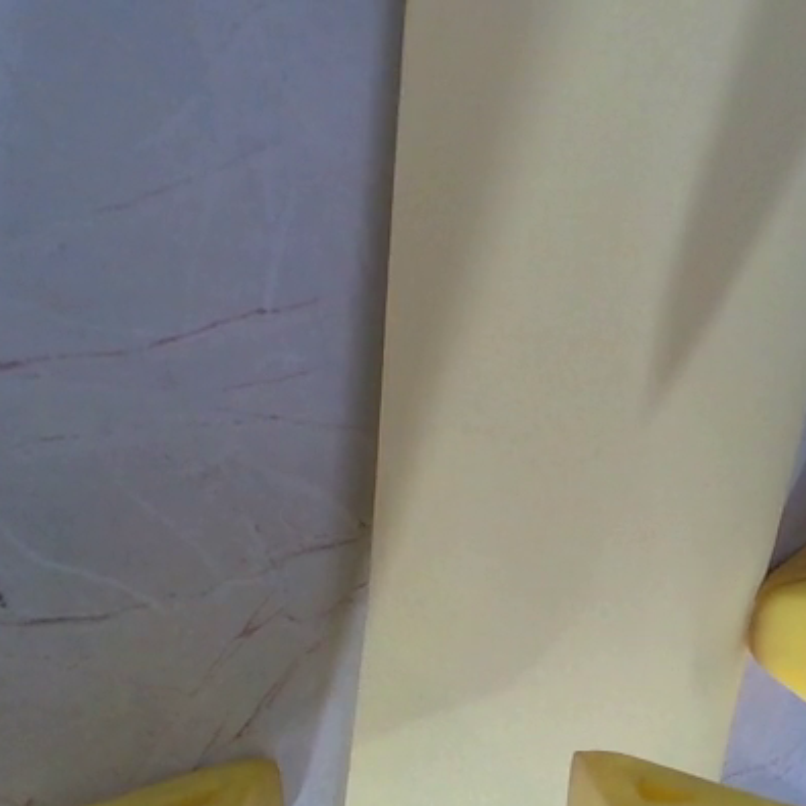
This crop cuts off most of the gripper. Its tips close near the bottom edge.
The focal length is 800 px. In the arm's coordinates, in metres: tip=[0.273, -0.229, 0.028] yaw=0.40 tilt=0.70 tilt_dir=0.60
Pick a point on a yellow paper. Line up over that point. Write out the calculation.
Yellow paper: pixel (627, 174)
Going straight down, the gripper lands at: (368, 752)
Offset right in the picture ≈ 0.039 m
Offset up in the picture ≈ 0.068 m
Picture right, in the arm's axes = (cos(yaw), sin(yaw)) = (cos(0.40), sin(0.40)) = (0.921, 0.389)
Picture up, in the arm's axes = (-sin(yaw), cos(yaw)) = (-0.389, 0.921)
Move = offset right × picture right + offset up × picture up = 0.039 × (0.921, 0.389) + 0.068 × (-0.389, 0.921) = (0.009, 0.078) m
Goal = tip + move = (0.273, -0.229) + (0.009, 0.078) = (0.282, -0.151) m
Distance to move = √(0.009² + 0.078²) = 0.079 m
Lined up before the move (within 0.02 m)? 0.079 ≥ 0.02, so no
